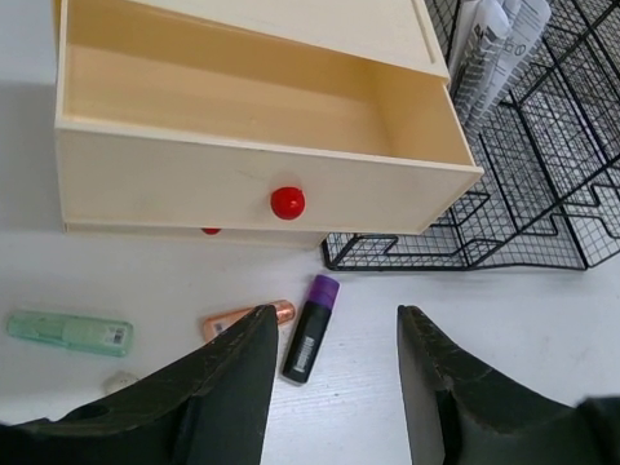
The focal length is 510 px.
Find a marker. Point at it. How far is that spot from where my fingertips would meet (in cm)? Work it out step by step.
Where the fingertips would meet: pixel (333, 315), depth ≈ 14.9 cm
Marker: pixel (314, 318), depth ≈ 46.6 cm
Forward = object depth − fingertip depth = 46.6 − 14.9 = 31.7 cm
Right of the fingertips ≈ -3.0 cm
Down from the fingertips ≈ 3.7 cm
Straight-line distance = √(forward² + right² + down²) = √(31.7² + (-3.0)² + 3.7²) = 32.1 cm
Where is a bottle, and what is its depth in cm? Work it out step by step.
Position in the image: (82, 333)
Edges: (67, 348), (71, 316)
Apparent size = √((71 − 67)² + (348 − 316)²) = 32 px
Real size ≈ 2.4 cm
Depth = focal length × real size / apparent size = 510 × 2.4 / 32 = 38.2 cm
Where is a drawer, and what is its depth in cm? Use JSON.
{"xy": [190, 118], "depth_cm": 31.9}
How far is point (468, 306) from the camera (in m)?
0.574
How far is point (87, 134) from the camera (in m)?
0.209
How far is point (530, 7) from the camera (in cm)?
42.7
